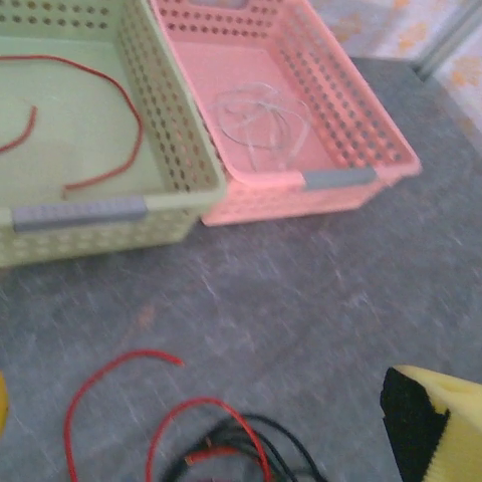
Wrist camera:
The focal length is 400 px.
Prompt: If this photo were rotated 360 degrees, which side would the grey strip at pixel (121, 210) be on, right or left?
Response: Left

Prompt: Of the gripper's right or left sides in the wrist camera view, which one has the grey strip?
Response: Left

